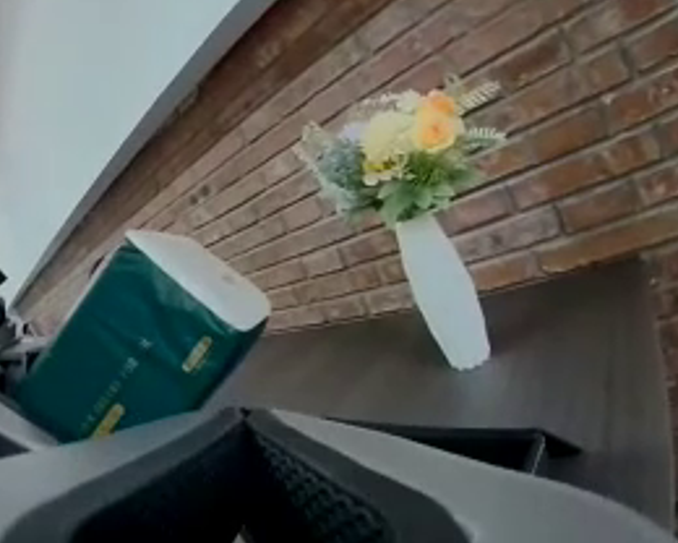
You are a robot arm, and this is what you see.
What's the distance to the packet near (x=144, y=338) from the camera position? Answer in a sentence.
The depth of the packet near (x=144, y=338) is 15.6 cm.
